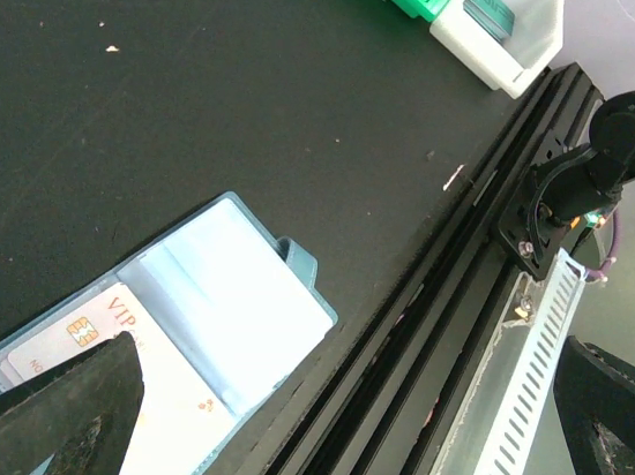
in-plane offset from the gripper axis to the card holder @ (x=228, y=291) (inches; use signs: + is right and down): (-3, 3)
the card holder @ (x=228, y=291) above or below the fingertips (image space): above
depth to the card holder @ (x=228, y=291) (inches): 9
